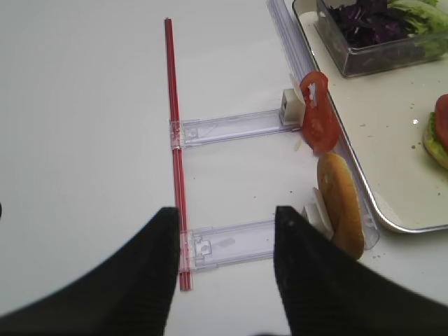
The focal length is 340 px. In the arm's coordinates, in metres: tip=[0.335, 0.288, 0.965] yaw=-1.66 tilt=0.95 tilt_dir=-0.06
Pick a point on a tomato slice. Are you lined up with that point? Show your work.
Tomato slice: pixel (316, 112)
Going straight down, the gripper lands at: (234, 317)
Gap right in the picture ≈ 0.097 m
Gap up in the picture ≈ 0.199 m
Picture right, in the arm's axes = (cos(yaw), sin(yaw)) = (cos(-1.66), sin(-1.66)) = (-0.089, -0.996)
Picture up, in the arm's axes = (-sin(yaw), cos(yaw)) = (0.996, -0.089)
Move = gap right × picture right + gap up × picture up = 0.097 × (-0.089, -0.996) + 0.199 × (0.996, -0.089) = (0.190, -0.114) m
Target = tip + move = (0.335, 0.288) + (0.190, -0.114) = (0.525, 0.174) m
Length of the move = √(0.190² + (-0.114)²) = 0.222 m
Lined up (within 0.02 m)? 0.222 ≥ 0.02, so no
